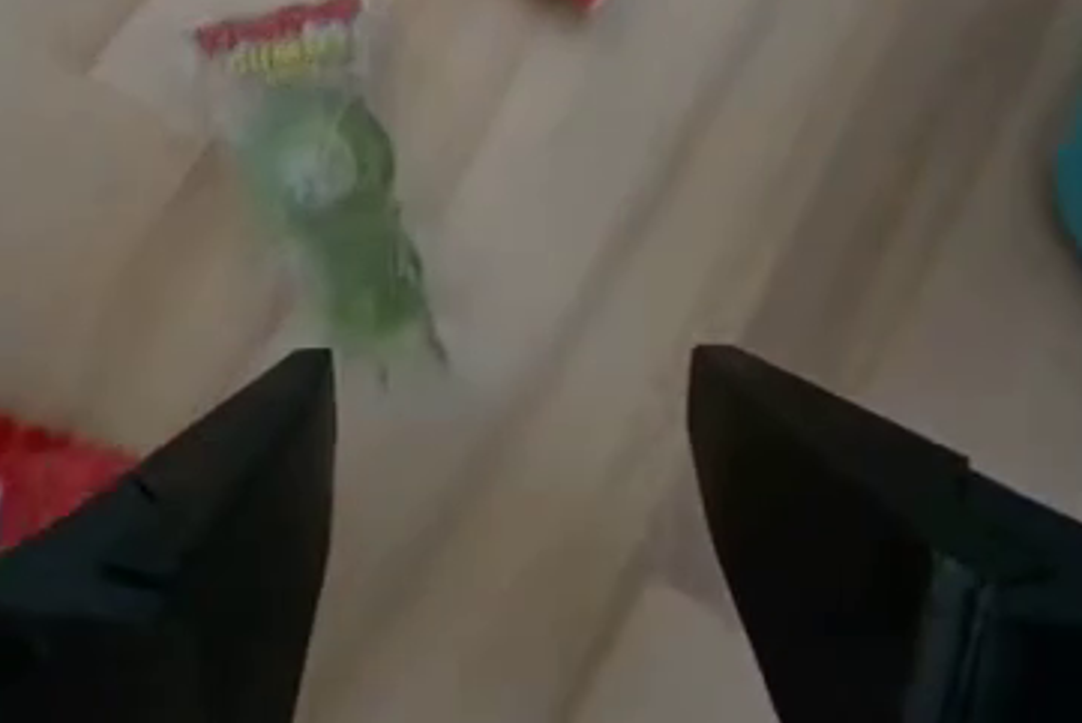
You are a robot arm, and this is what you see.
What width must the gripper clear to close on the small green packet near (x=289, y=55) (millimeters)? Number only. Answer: 23
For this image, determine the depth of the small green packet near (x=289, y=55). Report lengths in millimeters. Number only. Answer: 161
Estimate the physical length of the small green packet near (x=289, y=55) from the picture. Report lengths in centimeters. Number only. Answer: 5.8
